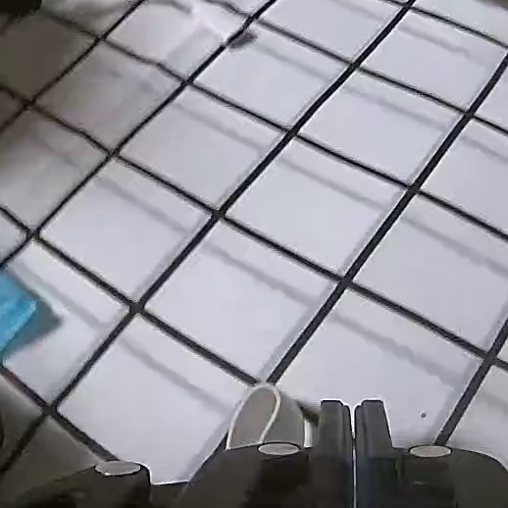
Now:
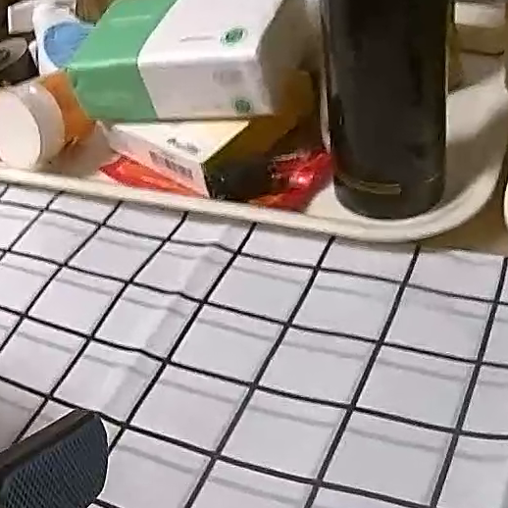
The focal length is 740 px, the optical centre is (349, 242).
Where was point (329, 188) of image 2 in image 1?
out of view
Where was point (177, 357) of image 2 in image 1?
[201, 79]
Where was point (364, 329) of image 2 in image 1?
[452, 93]
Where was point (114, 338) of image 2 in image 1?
[129, 44]
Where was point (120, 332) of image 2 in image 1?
[138, 38]
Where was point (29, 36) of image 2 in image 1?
out of view
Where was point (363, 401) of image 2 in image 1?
[431, 185]
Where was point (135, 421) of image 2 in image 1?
[127, 150]
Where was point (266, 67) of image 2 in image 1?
out of view
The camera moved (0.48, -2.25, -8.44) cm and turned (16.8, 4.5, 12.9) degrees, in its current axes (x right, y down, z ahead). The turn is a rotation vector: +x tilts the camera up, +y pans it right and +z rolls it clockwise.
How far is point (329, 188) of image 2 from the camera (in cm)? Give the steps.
Same point in image 1: out of view, so can't triangulate
Depth by eye ≈ 43.8 cm
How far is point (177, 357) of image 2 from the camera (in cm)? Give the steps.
Same point in image 1: (201, 79)
Lens distortion: too large to triangulate
Depth by eye ≈ 34.5 cm
